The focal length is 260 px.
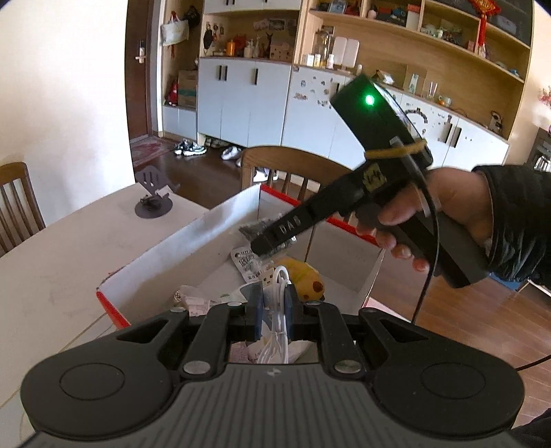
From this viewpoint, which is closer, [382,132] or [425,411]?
[425,411]

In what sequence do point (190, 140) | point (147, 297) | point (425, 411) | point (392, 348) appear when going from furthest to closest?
point (190, 140), point (147, 297), point (392, 348), point (425, 411)

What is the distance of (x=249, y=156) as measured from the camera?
2.437 feet

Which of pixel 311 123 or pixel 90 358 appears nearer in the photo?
pixel 90 358

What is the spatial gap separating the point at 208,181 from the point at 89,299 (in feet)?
6.111

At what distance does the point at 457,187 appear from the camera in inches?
5.71

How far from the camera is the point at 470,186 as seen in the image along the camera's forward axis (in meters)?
0.141

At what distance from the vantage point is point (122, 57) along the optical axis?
811mm

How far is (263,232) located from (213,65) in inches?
91.65

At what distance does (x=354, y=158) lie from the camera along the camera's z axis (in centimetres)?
174.9

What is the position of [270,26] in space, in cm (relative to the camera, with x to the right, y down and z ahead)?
(-1.9, -181.7, 178.0)

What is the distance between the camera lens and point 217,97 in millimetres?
2096

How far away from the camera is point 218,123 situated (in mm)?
2248

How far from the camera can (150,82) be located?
7.654ft

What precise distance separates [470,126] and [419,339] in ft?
5.815

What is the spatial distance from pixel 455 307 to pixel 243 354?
1659 mm

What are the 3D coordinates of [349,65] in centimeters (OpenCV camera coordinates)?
(58.7, -125.6, 163.0)

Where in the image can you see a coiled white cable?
(276, 331)
